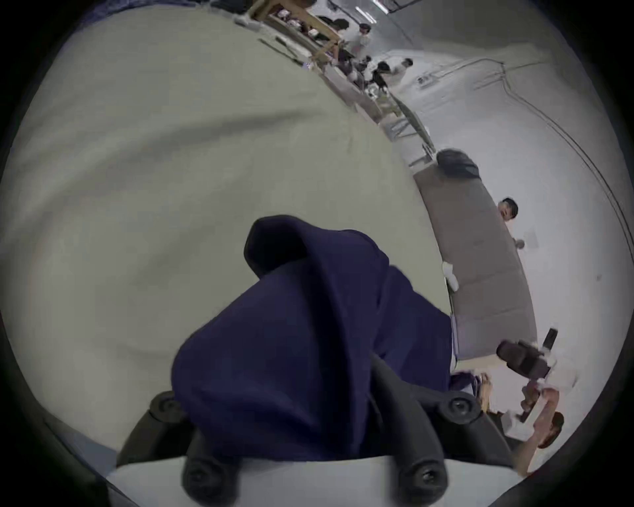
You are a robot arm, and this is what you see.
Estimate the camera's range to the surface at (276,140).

0.210 metres

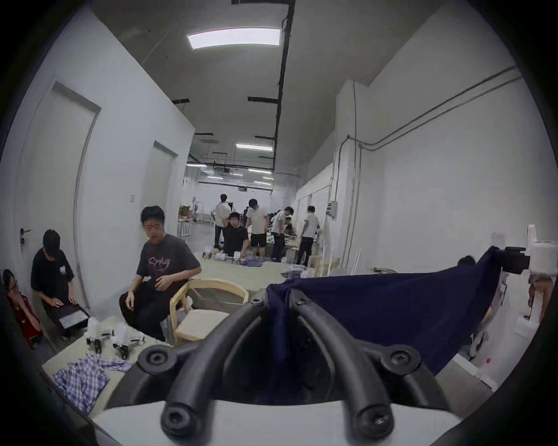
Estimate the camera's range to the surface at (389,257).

2.474 metres

